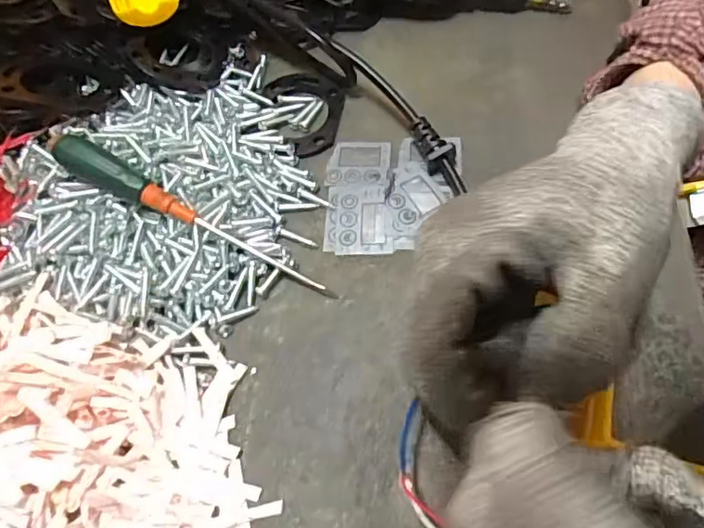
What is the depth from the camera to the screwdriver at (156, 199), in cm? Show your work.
Edge pixels: (63, 131), (326, 296)
Physical size parallel to the image plane ≈ 14.9 cm
Apparent size = √((326 - 63)² + (296 - 131)²) = 310 px
Focal length ≈ 570 px
Depth = focal length × physical size / apparent size = 570 × 14.9 / 310 = 27.4 cm
